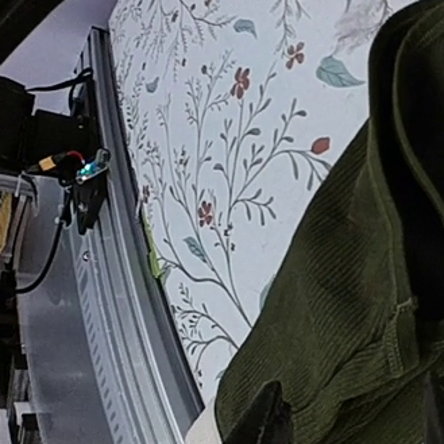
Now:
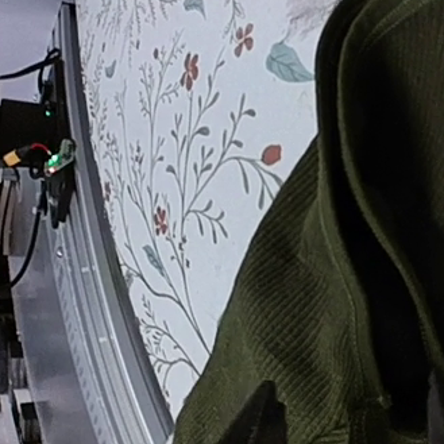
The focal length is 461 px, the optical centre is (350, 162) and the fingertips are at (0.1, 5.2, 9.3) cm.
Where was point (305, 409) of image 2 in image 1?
[348, 327]
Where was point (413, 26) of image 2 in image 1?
out of view
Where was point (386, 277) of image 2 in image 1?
[425, 216]
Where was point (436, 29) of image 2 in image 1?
out of view
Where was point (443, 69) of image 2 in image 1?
out of view
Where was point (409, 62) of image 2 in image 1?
out of view
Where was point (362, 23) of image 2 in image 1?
[416, 31]
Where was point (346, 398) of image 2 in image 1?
[383, 313]
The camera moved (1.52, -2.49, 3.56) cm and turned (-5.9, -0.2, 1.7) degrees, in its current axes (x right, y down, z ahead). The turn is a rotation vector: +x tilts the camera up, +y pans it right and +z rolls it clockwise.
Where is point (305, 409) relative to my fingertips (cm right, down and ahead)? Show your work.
Match in image 1: (348, 327)
Lens distortion: too large to triangulate
Estimated depth ~ 10.6 cm
Right of the camera ~ -1.1 cm
Down from the camera ~ 6.3 cm
From the fingertips = (right, down, depth) - fingertips = (-1.1, 6.3, 10.6) - (0.1, 5.2, 9.3) = (-1.2, 1.1, 1.3) cm
Between the fingers? maybe
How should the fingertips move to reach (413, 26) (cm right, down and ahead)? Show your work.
Match in image 1: out of view, so can't triangulate
Estimated depth ~ 10.0 cm
Right of the camera ~ 1.4 cm
Down from the camera ~ -3.1 cm
From the fingertips = (right, down, depth) - fingertips = (1.4, -3.1, 10.0) - (0.1, 5.2, 9.3) = (1.3, -8.3, 0.7) cm
Between the fingers? no
